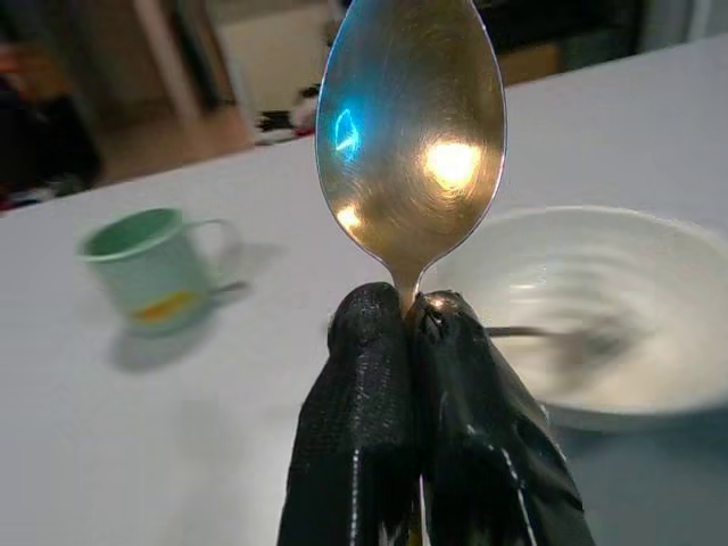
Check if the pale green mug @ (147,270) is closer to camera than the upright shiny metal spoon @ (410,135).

no

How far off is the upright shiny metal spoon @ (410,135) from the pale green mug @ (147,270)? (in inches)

11.2 inches

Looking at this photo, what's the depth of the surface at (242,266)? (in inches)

17.4 inches

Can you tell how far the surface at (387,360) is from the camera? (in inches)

2.9 inches

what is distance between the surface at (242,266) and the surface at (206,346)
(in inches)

4.1 inches

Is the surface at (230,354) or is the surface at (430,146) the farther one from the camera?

the surface at (230,354)

